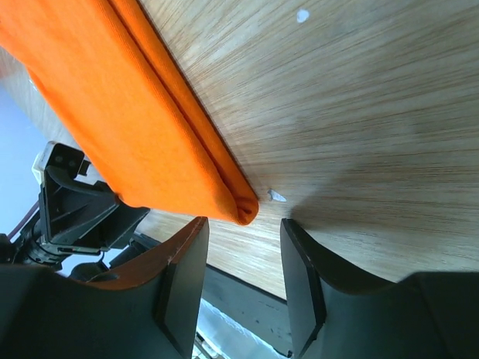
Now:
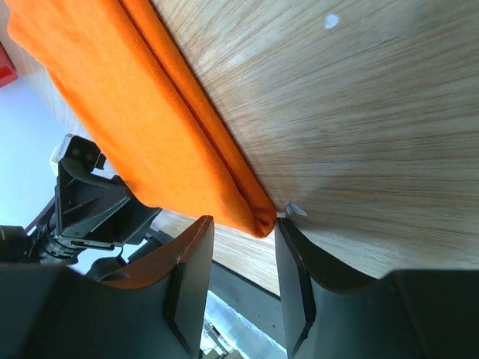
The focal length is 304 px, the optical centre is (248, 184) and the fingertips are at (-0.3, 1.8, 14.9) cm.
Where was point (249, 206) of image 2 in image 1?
[232, 195]
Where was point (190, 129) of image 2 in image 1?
[176, 121]
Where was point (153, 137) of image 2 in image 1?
[138, 133]
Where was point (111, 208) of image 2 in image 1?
[100, 215]
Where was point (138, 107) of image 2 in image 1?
[124, 104]
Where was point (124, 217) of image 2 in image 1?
[110, 223]
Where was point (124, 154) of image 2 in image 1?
[107, 153]
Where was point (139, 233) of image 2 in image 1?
[124, 237]
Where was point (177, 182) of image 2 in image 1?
[162, 178]
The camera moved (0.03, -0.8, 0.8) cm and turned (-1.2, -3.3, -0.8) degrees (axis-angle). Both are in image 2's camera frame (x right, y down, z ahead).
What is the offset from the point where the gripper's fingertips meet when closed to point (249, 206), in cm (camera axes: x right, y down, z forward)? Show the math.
In image 1: (232, 195)
Lens distortion: small
Without the rotation = (232, 195) rotated by (1.2, 3.3, 0.8) degrees = (249, 189)
Parallax in y = 189 − 206 = -17 px
Pixels from centre = 189 − 184 = 5 px
Depth = (focal length × move down − pixels from centre × move ahead) ÷ parallax = (304 × (-0.8) − 5 × 0.8) ÷ (-17) = (-243.2 − 4) ÷ (-17) = -247.2 ÷ (-17) = 14.5 cm
Right of the camera = (x − centre x) × depth ÷ focal length = (249 − 248) × 14.5 ÷ 304 = 0.0 cm
Down from the camera = (y − centre y) × depth ÷ focal length = (206 − 184) × 14.5 ÷ 304 = 1.0 cm
From the fingertips = (right, down, depth) − fingertips = (0.0, 1.0, 14.5) − (-0.3, 1.8, 14.9) = (0.3, -0.8, -0.4) cm
Between the fingers? yes
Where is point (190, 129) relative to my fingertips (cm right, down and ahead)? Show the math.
In image 1: (176, 121)
Lens distortion: small
Without the rotation = (176, 121) rotated by (1.2, 3.3, 0.8) degrees = (195, 114)
Parallax in y = 114 − 129 = -15 px
Pixels from centre = 114 − 184 = -70 px
Depth = (focal length × move down − pixels from centre × move ahead) ÷ parallax = (304 × (-0.8) − (-70) × 0.8) ÷ (-15) = (-243.2 − (-56)) ÷ (-15) = -187.2 ÷ (-15) = 12.5 cm
Right of the camera = (x − centre x) × depth ÷ focal length = (190 − 248) × 12.5 ÷ 304 = -2.4 cm
Down from the camera = (y − centre y) × depth ÷ focal length = (129 − 184) × 12.5 ÷ 304 = -2.3 cm
From the fingertips = (right, down, depth) − fingertips = (-2.4, -2.3, 12.5) − (-0.3, 1.8, 14.9) = (-2.1, -4.1, -2.4) cm
Between the fingers? no
